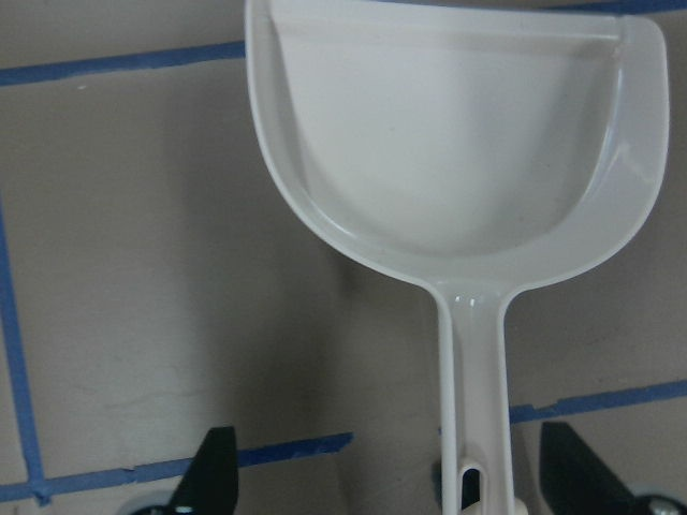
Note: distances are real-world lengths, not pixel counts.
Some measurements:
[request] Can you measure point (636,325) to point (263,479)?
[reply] 248 mm or so.
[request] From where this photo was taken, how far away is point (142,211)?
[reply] Close to 293 mm.
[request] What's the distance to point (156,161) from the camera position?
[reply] Around 293 mm.
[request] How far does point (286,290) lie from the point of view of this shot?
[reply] Roughly 298 mm.
